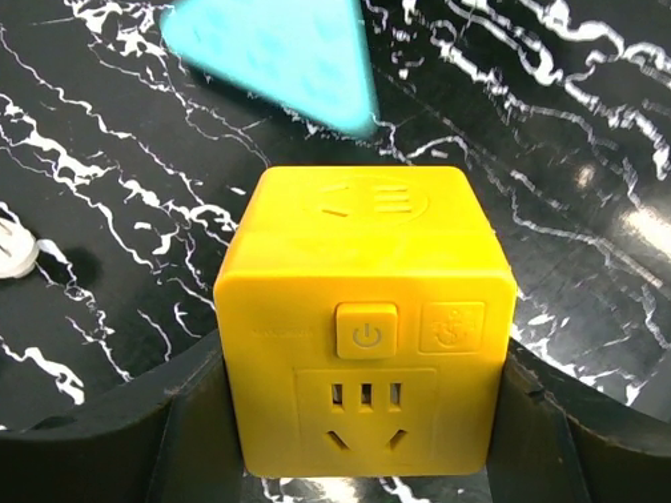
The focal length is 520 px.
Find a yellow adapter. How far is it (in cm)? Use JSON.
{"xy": [366, 285], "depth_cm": 9.7}
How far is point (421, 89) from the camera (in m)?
0.367
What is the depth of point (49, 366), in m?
0.338
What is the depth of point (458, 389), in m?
0.111
